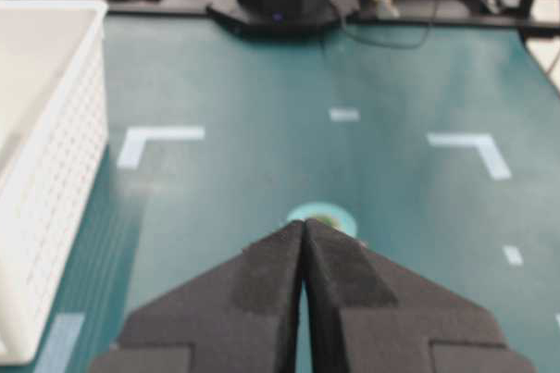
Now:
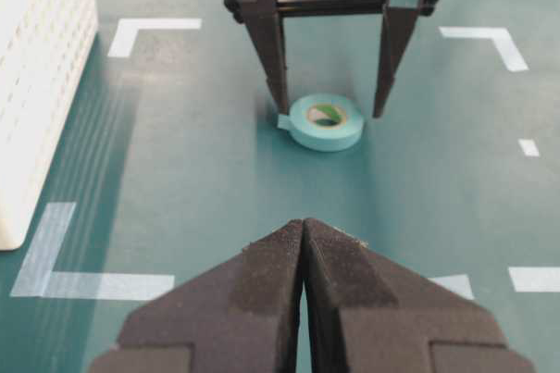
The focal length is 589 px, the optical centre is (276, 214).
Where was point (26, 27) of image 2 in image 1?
[45, 154]
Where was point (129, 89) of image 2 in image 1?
[136, 199]
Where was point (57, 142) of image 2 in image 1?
[68, 253]
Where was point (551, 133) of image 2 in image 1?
[534, 241]
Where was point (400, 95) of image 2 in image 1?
[391, 204]
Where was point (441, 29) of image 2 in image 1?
[429, 137]
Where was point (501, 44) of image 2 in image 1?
[485, 153]
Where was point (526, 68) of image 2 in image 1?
[509, 175]
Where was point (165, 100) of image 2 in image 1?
[170, 210]
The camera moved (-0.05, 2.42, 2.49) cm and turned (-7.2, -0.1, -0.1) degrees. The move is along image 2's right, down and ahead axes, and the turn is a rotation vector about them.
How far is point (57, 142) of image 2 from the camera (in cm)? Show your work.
In image 1: (68, 253)
Lens distortion: small
Without the rotation = (68, 253) rotated by (7.2, 0.1, 0.1) degrees = (69, 179)
Parallax in y = 179 - 142 = 37 px
Pixels from centre = 179 - 214 = -35 px
Depth = (focal length * move down - pixels from centre * move ahead) / parallax = (589 * 2.42 - (-35) * 2.49) / 37 = (1425.38 - (-87.15)) / 37 = 1512.53 / 37 = 40.9 cm
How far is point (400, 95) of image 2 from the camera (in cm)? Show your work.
In image 1: (391, 204)
Lens distortion: small
Without the rotation = (391, 204) rotated by (7.2, 0.1, 0.1) degrees = (393, 130)
Parallax in y = 130 - 95 = 35 px
Pixels from centre = 130 - 214 = -84 px
Depth = (focal length * move down - pixels from centre * move ahead) / parallax = (589 * 2.42 - (-84) * 2.49) / 35 = (1425.38 - (-209.16)) / 35 = 1634.54 / 35 = 46.7 cm
